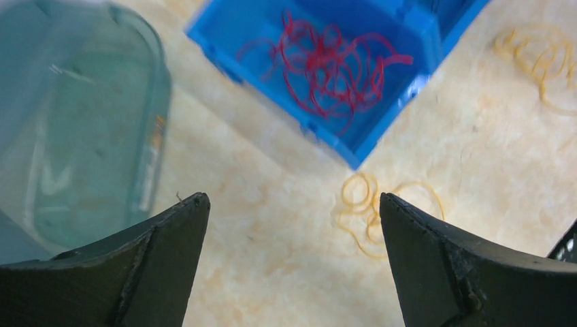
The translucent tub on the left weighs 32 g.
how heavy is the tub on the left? 32 g
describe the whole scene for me Two black gripper fingers reach in from the bottom over a pale, light-coloured tabletop. A blue bin near the top holds a tangle of red loops, and a translucent teal tub sits on the left. Loose yellowish loops lie on the table by the right finger and at the top right.
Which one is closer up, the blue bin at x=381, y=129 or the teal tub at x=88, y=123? The blue bin, it seems.
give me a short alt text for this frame Gripper above stringy loops and bins
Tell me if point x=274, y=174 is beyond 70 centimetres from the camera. Nope
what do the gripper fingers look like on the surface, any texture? They're black with fine ridges running along them.
